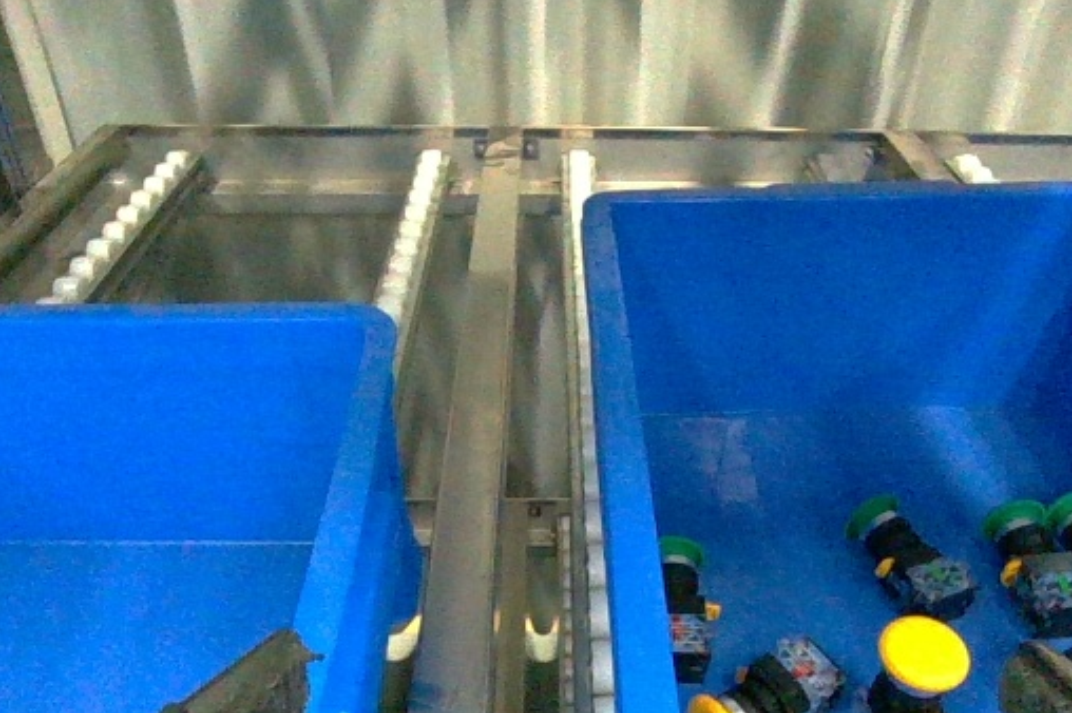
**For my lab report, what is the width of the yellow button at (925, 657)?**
0.039 meters

